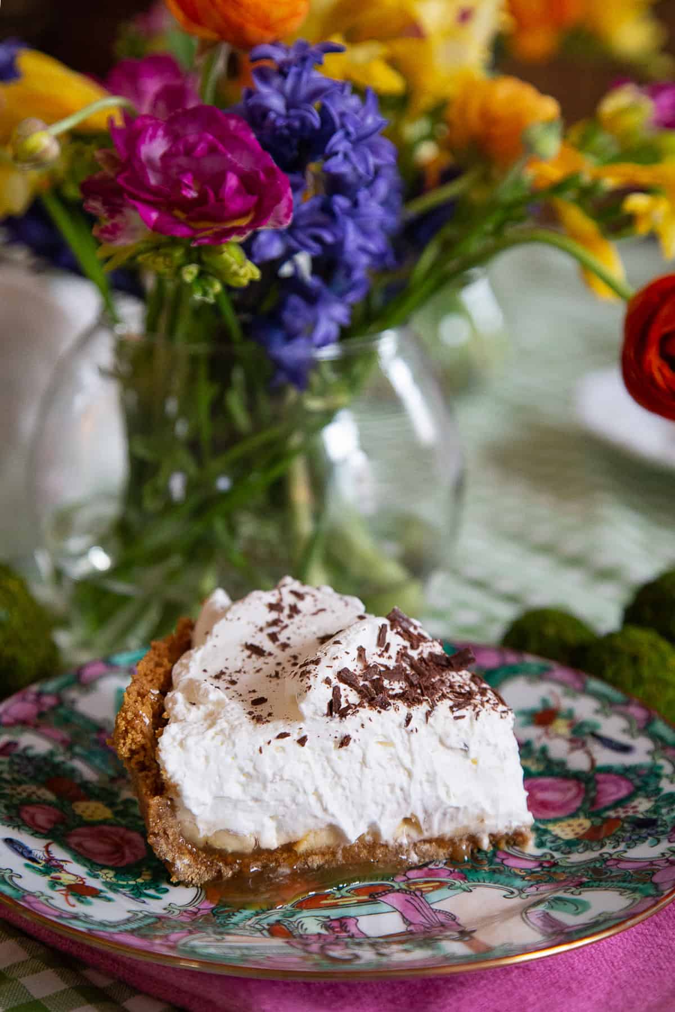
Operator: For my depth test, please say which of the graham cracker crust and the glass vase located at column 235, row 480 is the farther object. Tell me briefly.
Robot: That's the glass vase.
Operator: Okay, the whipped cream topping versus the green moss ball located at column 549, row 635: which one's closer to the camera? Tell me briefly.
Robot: Looks like the whipped cream topping.
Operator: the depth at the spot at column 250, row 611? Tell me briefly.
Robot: It's about 20.8 in away.
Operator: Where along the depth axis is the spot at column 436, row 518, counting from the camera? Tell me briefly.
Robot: Estimated at 26.0 in.
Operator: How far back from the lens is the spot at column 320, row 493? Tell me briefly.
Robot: Roughly 24.4 in from the viewpoint.
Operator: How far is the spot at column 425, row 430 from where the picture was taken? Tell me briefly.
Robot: I'd say 25.6 in.
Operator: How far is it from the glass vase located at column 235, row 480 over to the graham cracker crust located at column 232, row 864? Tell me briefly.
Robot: Around 6.5 in.
